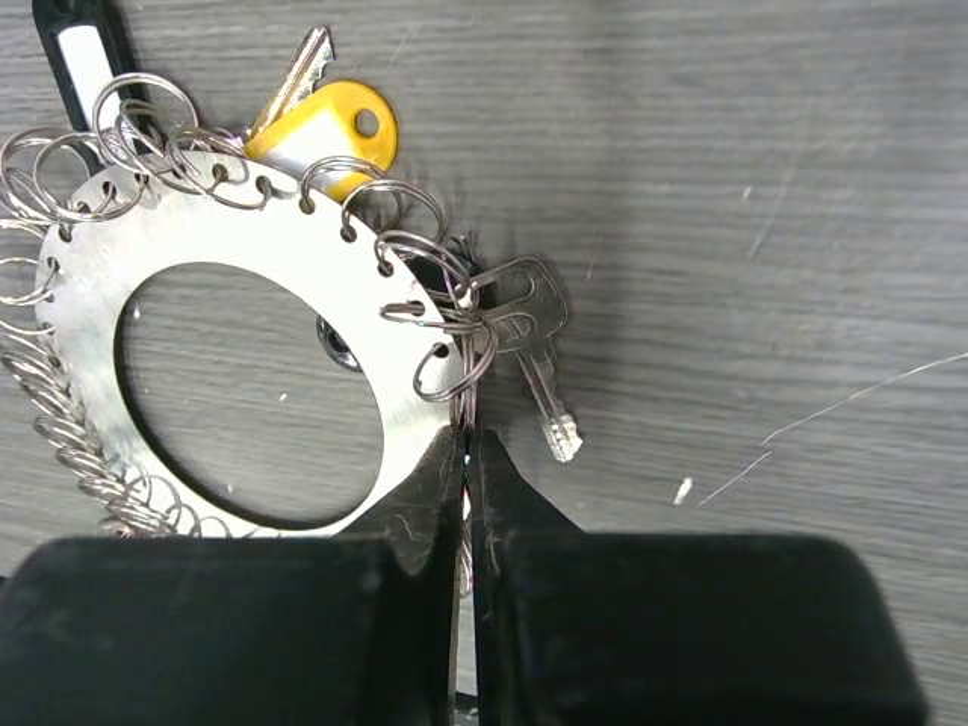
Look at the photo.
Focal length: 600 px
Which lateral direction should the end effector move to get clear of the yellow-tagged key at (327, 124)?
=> Right
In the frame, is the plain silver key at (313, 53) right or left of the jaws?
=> Left
